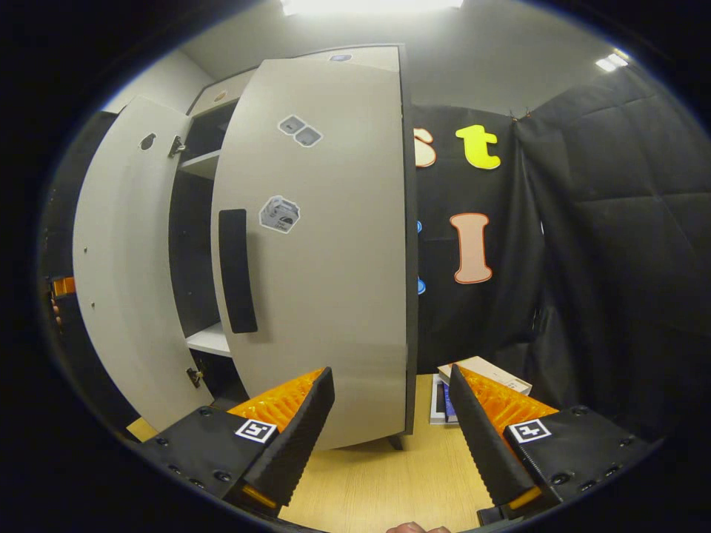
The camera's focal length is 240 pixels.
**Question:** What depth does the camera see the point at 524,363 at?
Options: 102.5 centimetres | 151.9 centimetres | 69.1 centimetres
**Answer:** 69.1 centimetres

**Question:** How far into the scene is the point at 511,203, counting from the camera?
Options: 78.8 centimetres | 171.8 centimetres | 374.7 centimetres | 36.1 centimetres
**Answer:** 78.8 centimetres

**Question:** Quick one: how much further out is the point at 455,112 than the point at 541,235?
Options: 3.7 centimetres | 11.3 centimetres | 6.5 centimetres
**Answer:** 11.3 centimetres

